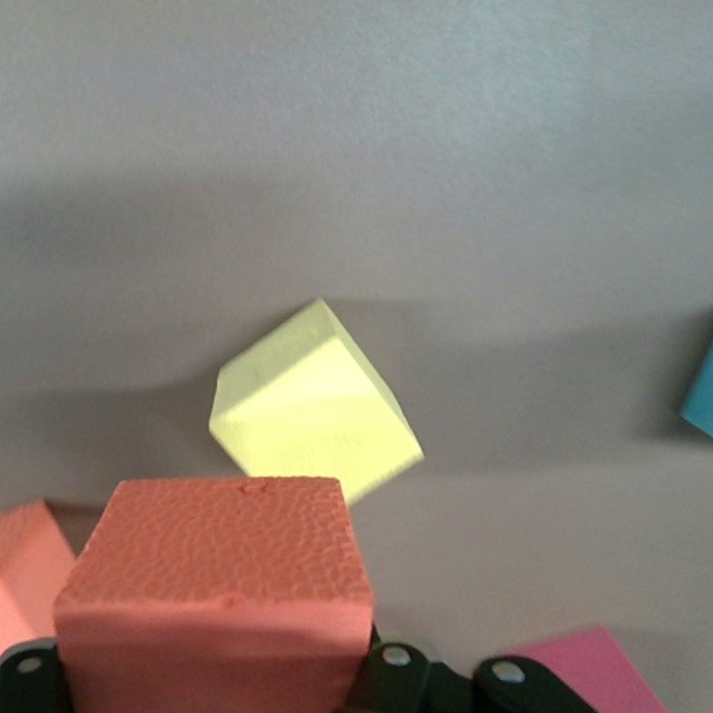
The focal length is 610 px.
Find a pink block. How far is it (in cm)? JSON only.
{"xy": [213, 607], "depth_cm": 11.0}
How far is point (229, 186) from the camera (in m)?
0.254
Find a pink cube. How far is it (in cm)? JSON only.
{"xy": [585, 659], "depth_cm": 32.4}
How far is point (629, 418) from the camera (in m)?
0.293
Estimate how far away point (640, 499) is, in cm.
30.9
